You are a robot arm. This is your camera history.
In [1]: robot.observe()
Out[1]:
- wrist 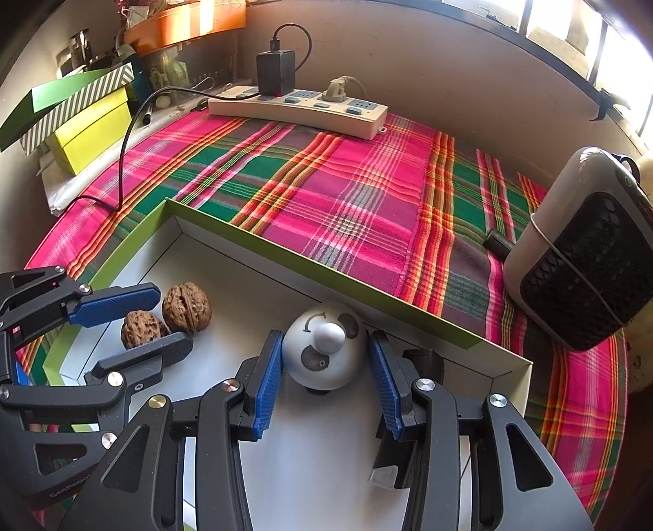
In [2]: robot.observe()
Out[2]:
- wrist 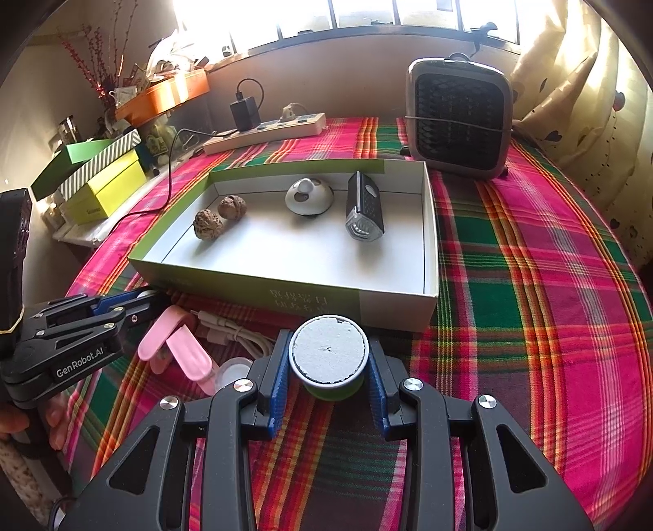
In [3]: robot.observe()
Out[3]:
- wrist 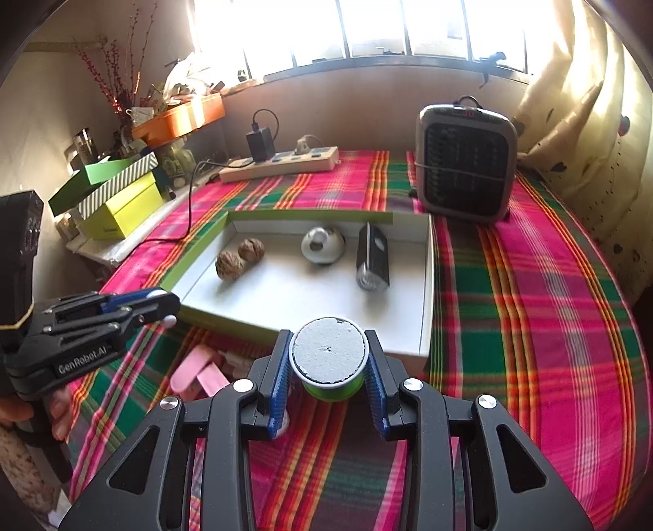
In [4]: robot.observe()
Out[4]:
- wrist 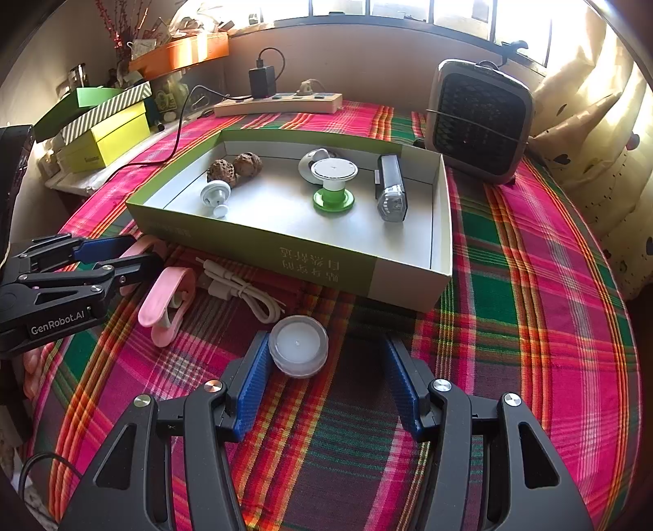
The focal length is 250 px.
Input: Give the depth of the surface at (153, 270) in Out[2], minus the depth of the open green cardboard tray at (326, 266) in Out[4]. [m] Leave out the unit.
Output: 0.038
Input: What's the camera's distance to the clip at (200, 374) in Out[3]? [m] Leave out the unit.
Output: 0.154
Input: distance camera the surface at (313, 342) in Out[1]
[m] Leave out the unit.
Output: 0.106
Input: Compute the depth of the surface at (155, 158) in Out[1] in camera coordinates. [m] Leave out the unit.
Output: 0.227
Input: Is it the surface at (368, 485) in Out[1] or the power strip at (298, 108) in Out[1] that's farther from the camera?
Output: power strip at (298, 108) in Out[1]
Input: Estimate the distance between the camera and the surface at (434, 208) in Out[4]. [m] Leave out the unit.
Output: 0.187
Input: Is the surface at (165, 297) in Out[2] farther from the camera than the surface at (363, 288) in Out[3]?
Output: no
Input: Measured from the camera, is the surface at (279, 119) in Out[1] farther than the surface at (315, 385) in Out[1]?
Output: yes
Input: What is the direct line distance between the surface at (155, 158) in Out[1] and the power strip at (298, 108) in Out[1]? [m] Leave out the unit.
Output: 0.182
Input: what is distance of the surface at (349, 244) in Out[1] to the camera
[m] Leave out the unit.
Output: 0.168
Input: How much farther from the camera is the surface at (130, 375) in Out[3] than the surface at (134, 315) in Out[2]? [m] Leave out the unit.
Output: 0.051
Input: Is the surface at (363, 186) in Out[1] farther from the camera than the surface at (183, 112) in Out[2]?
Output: no
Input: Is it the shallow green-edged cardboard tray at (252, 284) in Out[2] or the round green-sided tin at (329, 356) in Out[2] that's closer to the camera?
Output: round green-sided tin
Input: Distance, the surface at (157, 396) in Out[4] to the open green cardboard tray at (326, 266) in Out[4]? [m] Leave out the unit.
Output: 0.119
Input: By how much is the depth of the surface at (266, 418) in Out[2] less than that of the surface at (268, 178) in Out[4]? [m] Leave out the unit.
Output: 0.153
